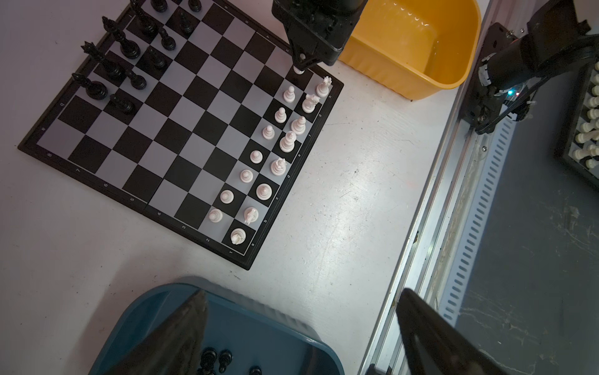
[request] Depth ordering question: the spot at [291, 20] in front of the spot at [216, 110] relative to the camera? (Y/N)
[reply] Y
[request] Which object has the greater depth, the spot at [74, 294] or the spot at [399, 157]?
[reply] spot at [399, 157]
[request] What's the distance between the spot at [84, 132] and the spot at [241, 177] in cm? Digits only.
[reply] 18.4
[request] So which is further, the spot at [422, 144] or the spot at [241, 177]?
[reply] spot at [422, 144]
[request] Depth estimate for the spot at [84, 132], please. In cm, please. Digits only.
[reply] 24.2
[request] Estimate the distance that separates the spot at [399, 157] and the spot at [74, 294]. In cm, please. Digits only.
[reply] 46.6
